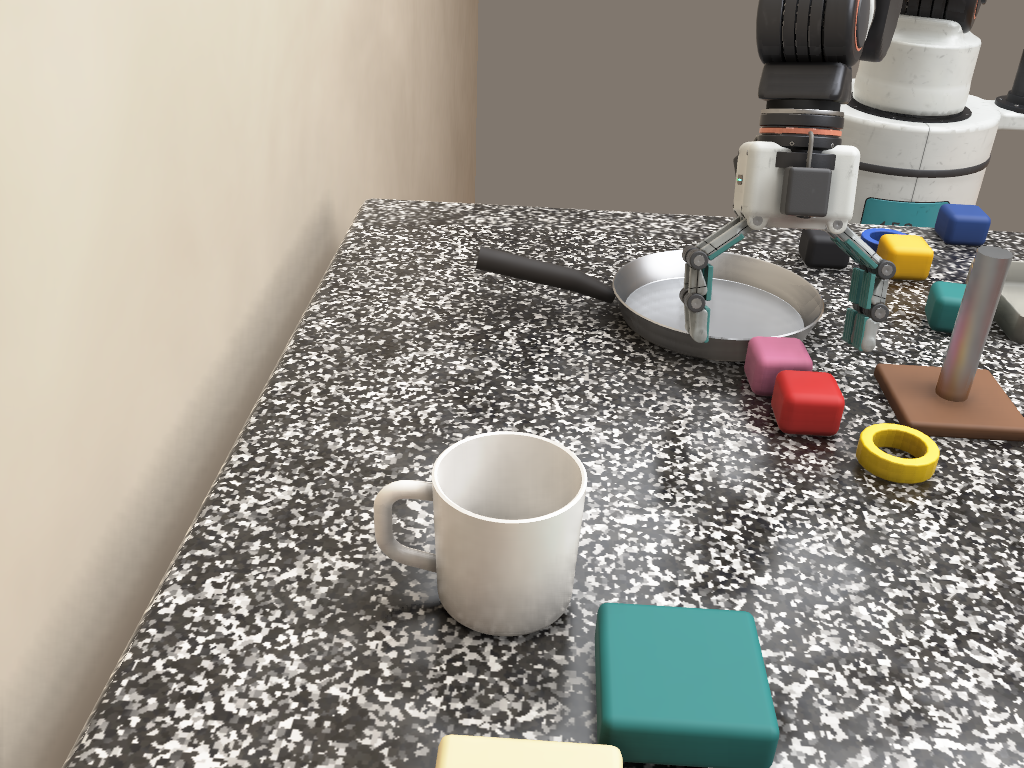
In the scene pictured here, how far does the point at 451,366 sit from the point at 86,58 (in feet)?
1.269

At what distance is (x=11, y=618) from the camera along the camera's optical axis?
0.522m

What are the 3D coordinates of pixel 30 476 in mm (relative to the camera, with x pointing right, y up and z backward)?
(-263, -50, -533)

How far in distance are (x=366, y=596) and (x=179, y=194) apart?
0.336 metres

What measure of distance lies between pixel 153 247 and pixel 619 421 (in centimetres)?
37.4

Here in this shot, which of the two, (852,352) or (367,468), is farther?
(852,352)

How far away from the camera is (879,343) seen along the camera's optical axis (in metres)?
0.921

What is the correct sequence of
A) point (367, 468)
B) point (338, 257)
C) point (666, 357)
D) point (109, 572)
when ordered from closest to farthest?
point (109, 572) < point (367, 468) < point (666, 357) < point (338, 257)

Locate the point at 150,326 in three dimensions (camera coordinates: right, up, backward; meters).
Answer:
(-0.253, 0.040, -0.684)

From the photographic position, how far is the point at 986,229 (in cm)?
112.5

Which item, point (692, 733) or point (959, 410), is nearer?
point (692, 733)

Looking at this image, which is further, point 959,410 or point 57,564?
point 959,410

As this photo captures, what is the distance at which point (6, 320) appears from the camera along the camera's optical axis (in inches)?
19.68

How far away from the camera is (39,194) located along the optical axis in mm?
525

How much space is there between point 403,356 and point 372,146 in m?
0.721

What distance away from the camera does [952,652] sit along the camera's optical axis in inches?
22.84

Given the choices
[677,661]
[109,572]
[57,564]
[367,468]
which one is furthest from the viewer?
[367,468]

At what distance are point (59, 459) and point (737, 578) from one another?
16.54 inches

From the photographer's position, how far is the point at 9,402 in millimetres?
507

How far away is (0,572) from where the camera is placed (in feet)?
1.667

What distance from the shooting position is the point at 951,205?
1148 millimetres

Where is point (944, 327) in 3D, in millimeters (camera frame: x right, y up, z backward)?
(415, 54, -936)

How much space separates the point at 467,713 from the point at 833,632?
0.752ft
